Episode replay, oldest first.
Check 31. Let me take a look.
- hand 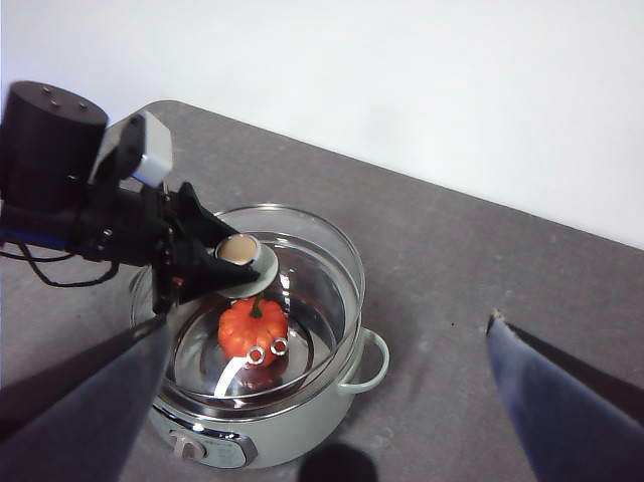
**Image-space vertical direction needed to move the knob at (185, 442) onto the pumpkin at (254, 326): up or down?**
up

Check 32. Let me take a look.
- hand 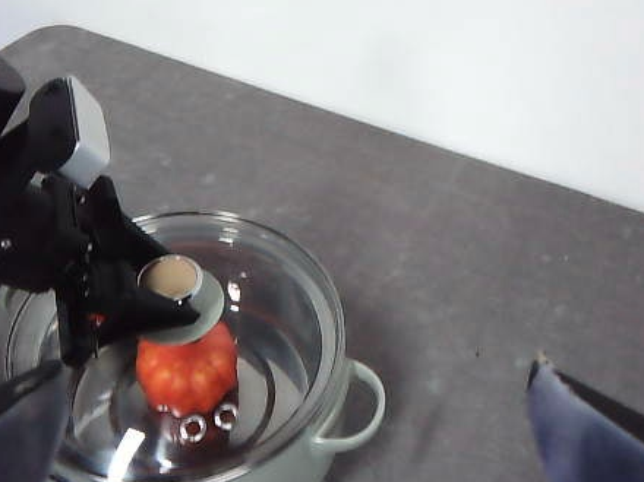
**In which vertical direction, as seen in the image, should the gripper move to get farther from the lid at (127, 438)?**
up

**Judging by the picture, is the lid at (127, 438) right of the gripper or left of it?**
left

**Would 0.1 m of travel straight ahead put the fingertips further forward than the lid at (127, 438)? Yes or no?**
No.

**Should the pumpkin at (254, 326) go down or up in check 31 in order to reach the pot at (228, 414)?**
down

